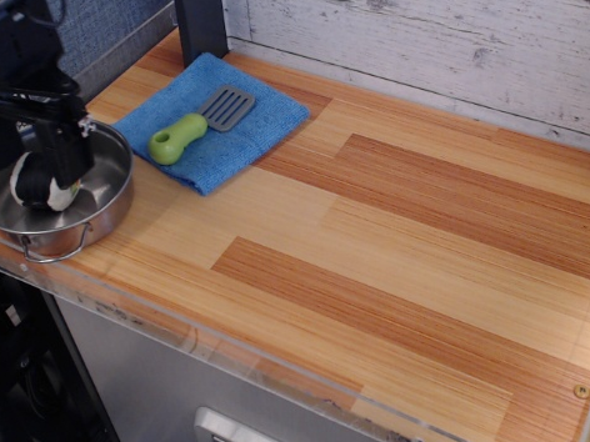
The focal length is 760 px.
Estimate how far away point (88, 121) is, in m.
0.415
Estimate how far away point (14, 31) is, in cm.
40.2
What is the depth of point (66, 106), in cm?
40.8
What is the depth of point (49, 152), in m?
0.420
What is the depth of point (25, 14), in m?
0.406
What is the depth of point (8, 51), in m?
0.401
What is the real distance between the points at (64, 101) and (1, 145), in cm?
7.8
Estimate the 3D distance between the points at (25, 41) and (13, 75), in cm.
2.0
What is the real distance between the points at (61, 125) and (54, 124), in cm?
0.6
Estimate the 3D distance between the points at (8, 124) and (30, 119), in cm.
4.7
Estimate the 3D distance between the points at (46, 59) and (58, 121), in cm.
4.3
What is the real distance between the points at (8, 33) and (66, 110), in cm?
4.9
